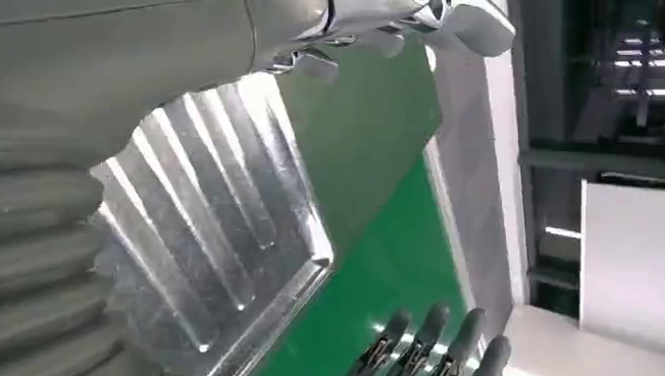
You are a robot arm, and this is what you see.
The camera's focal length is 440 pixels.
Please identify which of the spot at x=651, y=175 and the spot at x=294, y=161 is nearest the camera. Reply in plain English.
The spot at x=294, y=161 sits closer.
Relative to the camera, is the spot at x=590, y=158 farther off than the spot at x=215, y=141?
Yep
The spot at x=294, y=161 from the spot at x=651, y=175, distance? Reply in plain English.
Looks like 2.23 m.
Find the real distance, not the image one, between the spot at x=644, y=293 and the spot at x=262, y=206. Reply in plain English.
Best guess: 2.47 m.
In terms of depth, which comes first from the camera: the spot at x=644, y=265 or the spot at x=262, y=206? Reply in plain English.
I'd say the spot at x=262, y=206.
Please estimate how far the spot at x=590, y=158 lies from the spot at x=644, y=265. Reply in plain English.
approx 0.57 m
